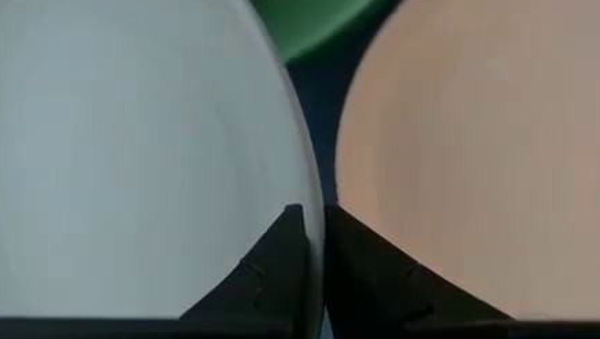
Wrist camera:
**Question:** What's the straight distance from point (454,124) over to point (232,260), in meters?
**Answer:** 0.112

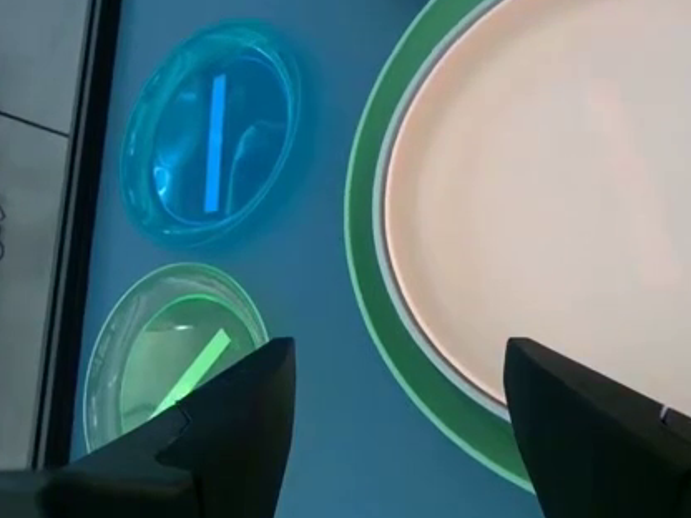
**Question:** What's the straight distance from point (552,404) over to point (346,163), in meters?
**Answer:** 0.241

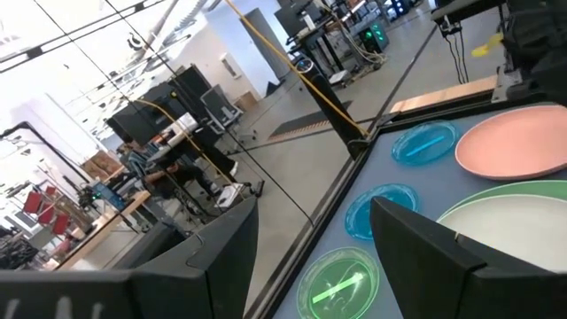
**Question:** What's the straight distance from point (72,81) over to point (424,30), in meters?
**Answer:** 4.916

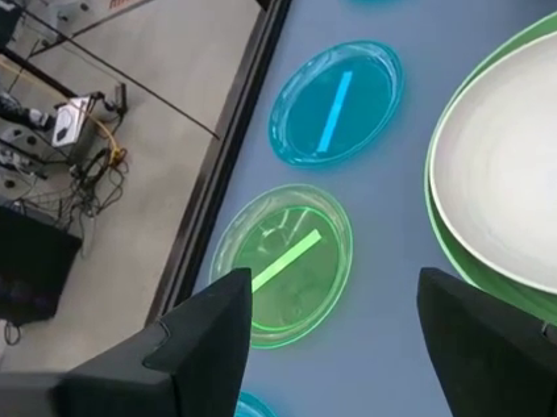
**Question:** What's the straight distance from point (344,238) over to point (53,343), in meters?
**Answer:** 2.261

